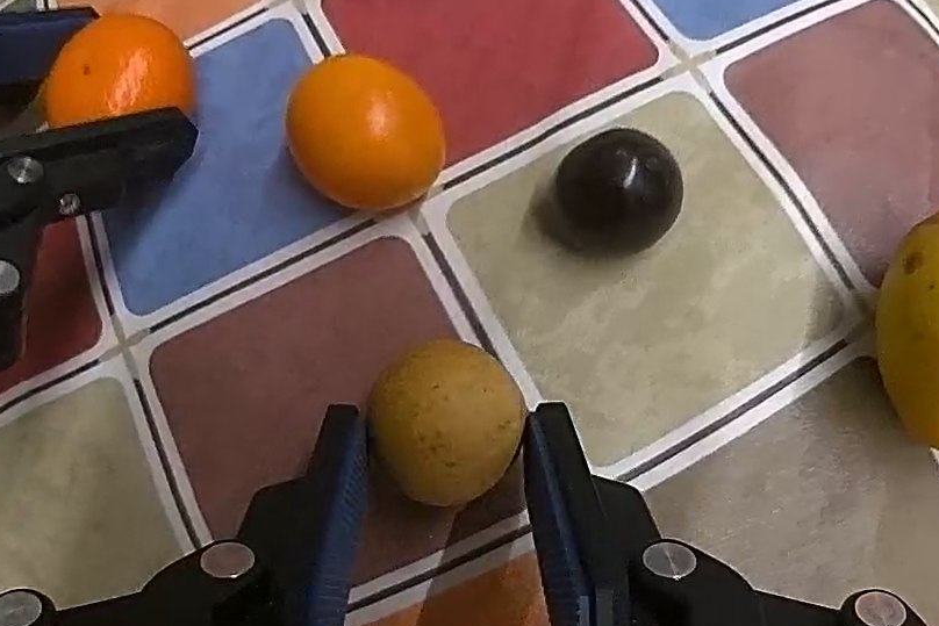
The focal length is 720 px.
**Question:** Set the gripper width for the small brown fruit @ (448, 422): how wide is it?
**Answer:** 26 mm

